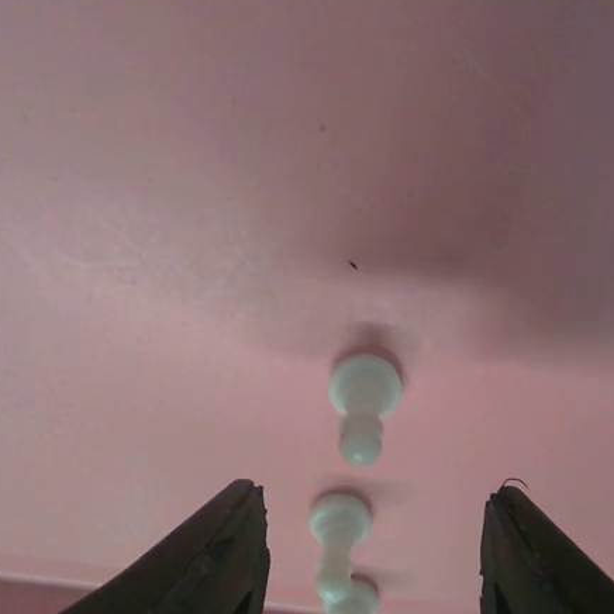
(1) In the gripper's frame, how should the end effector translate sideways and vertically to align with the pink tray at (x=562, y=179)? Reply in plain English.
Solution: The alignment correction needed for the pink tray at (x=562, y=179) in gripper coordinates is 1.3in right and 2.0in up.
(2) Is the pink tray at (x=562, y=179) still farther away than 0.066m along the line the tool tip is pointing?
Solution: no
